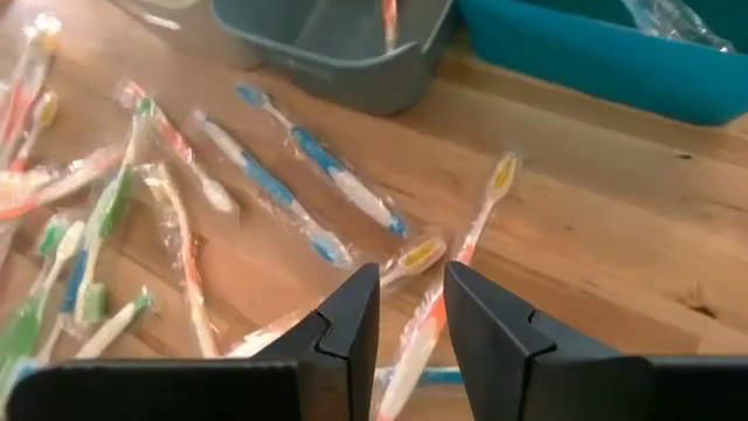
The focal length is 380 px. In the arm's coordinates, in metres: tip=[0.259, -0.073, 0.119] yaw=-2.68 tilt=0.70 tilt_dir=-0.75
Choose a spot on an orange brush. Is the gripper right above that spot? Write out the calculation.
Orange brush: pixel (426, 331)
Spot straight below the gripper: (460, 299)
Error right in the picture ≈ -0.019 m
Error up in the picture ≈ -0.018 m
Picture right, in the arm's axes = (cos(yaw), sin(yaw)) = (cos(-2.68), sin(-2.68)) = (-0.895, -0.445)
Picture up, in the arm's axes = (-sin(yaw), cos(yaw)) = (0.445, -0.895)
Move = error right * picture right + error up * picture up = -0.019 * (-0.895, -0.445) + (-0.018) * (0.445, -0.895) = (0.009, 0.025) m
Goal = tip + move = (0.259, -0.073) + (0.009, 0.025) = (0.268, -0.048) m
Length of the move = sqrt(0.009^2 + 0.025^2) = 0.027 m
Lined up (within 0.02 m)? 0.027 >= 0.02, so no
